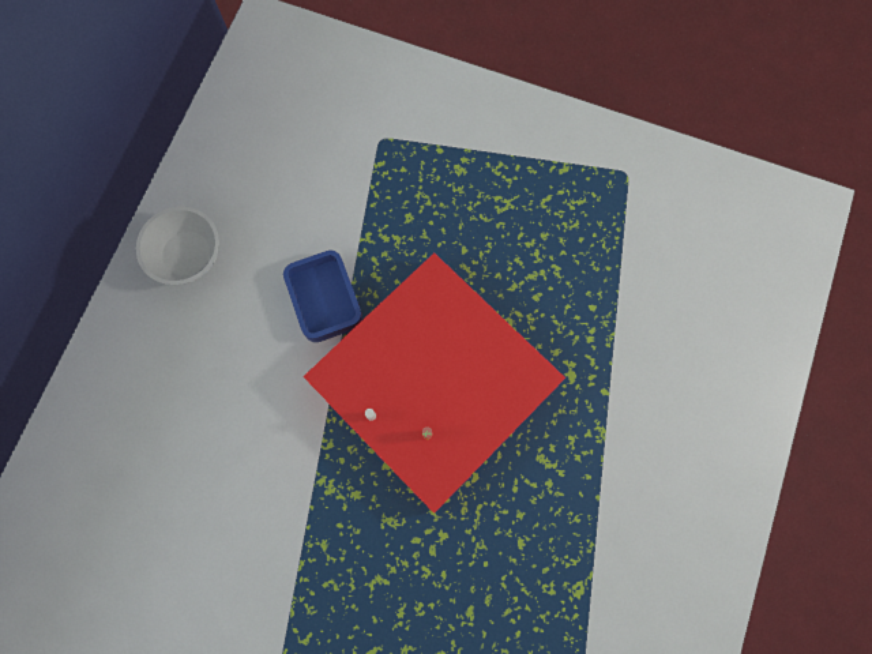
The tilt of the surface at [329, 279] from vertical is 90°.
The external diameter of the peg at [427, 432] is 0.4 inches.
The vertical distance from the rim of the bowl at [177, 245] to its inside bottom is 1.2 inches.
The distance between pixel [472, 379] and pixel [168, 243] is 16.3 inches.
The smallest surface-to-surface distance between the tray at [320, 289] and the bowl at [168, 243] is 3.1 inches.
